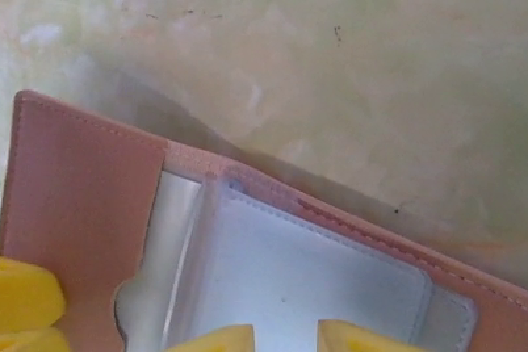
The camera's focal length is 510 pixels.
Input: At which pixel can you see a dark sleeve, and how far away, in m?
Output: This photo doesn't show any dark sleeve.
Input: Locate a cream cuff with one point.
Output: I can't see the cream cuff here.
